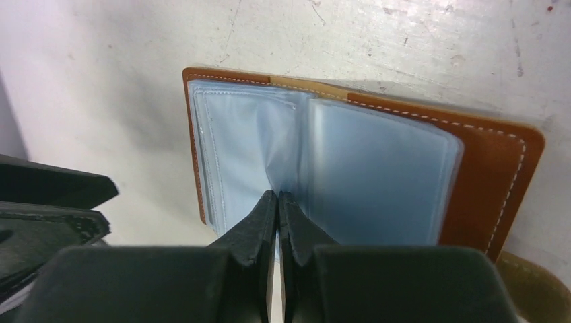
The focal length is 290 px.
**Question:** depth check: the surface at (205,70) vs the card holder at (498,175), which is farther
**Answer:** surface at (205,70)

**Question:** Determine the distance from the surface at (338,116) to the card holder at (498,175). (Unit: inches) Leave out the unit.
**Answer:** 2.3

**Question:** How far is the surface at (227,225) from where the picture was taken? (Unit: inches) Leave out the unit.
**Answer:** 7.2

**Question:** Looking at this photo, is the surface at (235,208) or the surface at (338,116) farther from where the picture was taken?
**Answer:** surface at (235,208)

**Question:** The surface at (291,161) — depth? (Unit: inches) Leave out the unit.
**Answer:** 5.3

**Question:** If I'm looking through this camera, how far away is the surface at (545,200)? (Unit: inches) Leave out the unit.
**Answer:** 3.6

